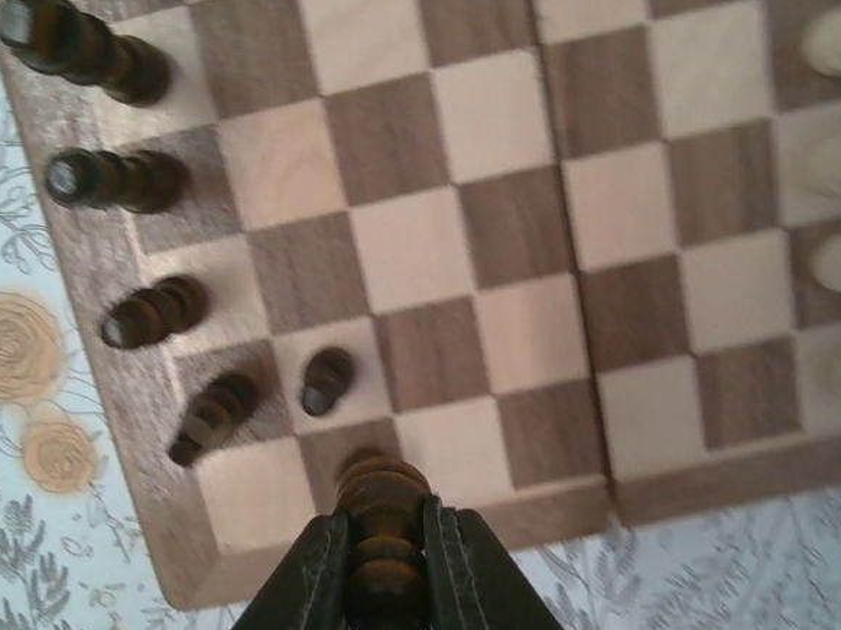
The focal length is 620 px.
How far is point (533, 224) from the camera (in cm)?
17.2
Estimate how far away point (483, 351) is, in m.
0.179
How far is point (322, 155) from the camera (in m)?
0.170
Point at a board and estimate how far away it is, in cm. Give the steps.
Pixel: (367, 231)
Edges: (69, 296), (563, 204)
Size in the image = √((563 - 69)² + (296 - 204)²) = 502 px
Real size ≈ 14.3 cm
Depth = focal length × real size / size in the image = 620 × 14.3 / 502 = 17.7 cm
